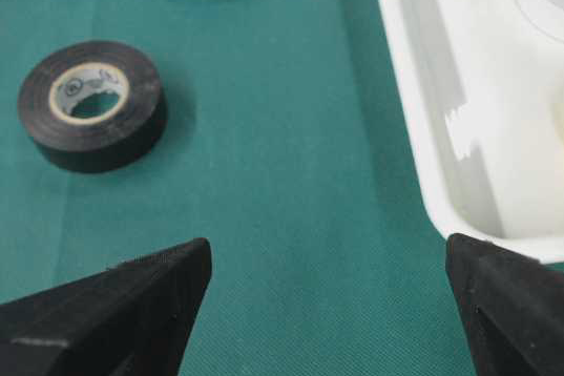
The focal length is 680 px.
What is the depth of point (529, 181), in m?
0.316
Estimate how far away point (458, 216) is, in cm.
26.1
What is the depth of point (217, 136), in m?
0.329
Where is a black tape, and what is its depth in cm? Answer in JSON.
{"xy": [101, 146], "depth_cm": 30.3}
